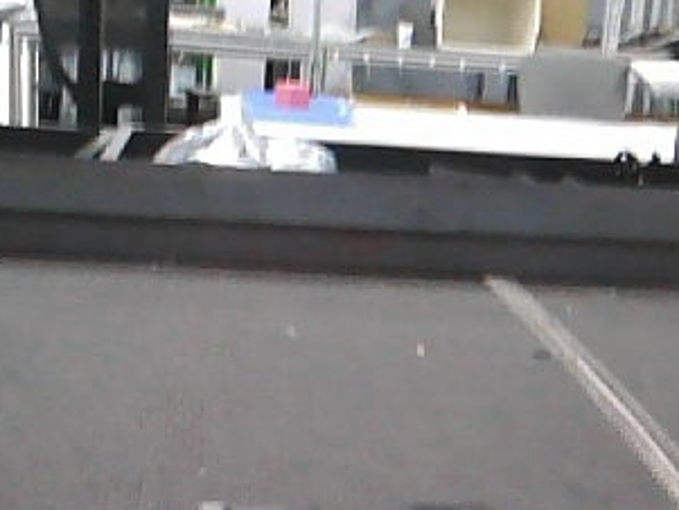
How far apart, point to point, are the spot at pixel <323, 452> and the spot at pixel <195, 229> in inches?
14.6 in
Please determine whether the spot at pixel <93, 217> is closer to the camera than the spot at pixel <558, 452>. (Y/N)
N
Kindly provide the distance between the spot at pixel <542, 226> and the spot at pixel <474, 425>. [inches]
13.4 in
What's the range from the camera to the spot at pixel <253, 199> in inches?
36.8 in
